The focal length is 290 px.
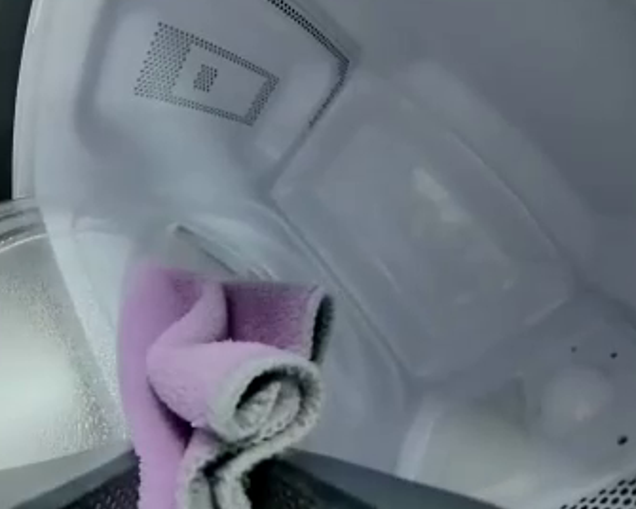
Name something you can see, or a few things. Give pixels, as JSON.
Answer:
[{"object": "folded purple cloth", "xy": [213, 388]}]

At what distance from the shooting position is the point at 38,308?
0.088 metres

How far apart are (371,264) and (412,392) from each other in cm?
13.2

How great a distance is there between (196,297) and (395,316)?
0.244m

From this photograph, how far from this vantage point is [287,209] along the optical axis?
1.141 feet

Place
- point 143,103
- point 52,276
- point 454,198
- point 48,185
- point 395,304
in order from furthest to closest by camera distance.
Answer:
point 395,304, point 454,198, point 143,103, point 48,185, point 52,276

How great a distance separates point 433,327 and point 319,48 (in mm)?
270

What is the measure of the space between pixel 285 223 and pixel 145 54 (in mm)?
220

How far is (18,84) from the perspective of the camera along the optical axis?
9.3 cm

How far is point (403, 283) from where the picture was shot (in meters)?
0.299

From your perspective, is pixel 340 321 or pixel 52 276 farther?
pixel 340 321

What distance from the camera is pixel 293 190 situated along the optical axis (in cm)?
34.6

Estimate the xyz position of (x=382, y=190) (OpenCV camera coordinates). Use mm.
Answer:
(65, -62, 301)

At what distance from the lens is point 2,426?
51mm

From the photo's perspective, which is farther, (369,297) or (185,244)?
(369,297)

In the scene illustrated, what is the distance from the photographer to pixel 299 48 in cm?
23.6

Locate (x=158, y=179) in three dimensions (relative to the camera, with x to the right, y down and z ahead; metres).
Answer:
(-0.132, -0.071, 0.223)

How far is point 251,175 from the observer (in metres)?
0.314
